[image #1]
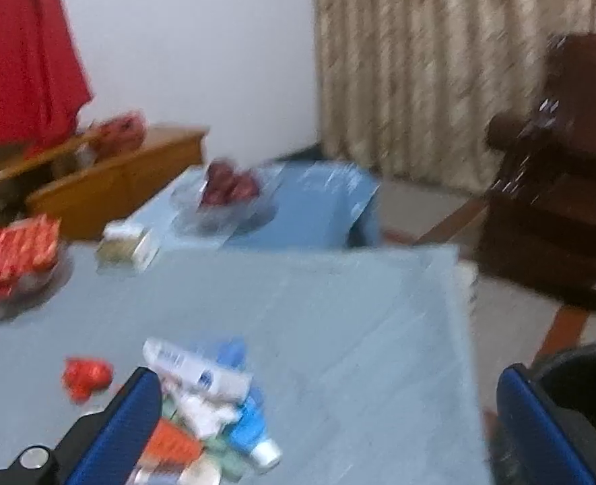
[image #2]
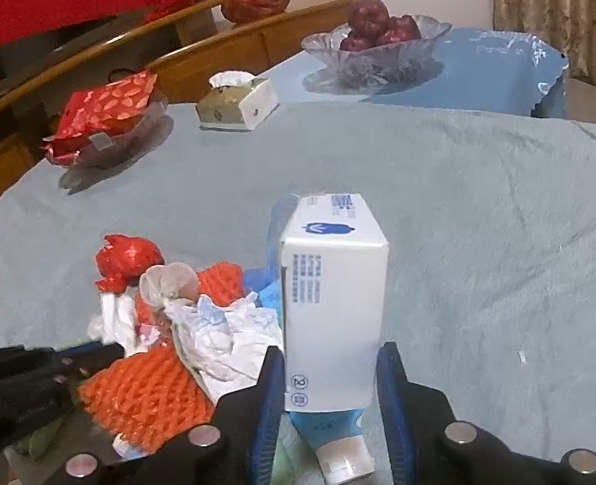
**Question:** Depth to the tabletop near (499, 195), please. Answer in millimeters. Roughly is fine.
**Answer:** 360

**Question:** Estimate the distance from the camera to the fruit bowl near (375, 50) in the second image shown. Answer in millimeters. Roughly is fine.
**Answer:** 584

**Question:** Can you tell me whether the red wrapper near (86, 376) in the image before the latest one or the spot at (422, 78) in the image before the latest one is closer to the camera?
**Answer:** red wrapper near (86, 376) in the image before the latest one

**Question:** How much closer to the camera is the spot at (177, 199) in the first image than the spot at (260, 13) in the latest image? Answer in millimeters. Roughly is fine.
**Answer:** 368

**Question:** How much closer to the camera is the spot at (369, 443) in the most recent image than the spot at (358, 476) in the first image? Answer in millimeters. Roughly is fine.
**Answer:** 155

